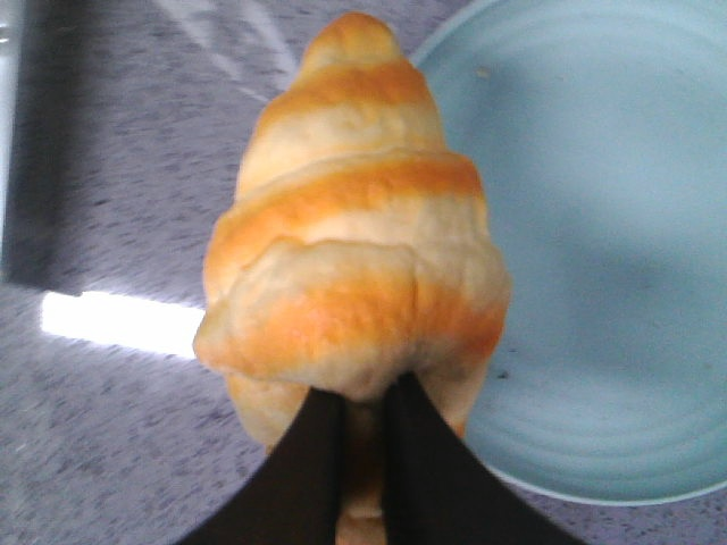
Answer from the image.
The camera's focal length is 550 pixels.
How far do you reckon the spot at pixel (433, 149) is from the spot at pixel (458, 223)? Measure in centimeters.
Just about 1.9 cm.

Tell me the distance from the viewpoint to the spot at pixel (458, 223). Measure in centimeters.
I'd say 11.8 cm.

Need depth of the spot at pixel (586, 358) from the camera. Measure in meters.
About 0.234 m.

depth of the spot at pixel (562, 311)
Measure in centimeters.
Roughly 23.3 cm.

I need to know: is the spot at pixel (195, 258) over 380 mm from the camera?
No.

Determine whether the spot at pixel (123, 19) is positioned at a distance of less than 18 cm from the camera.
No.

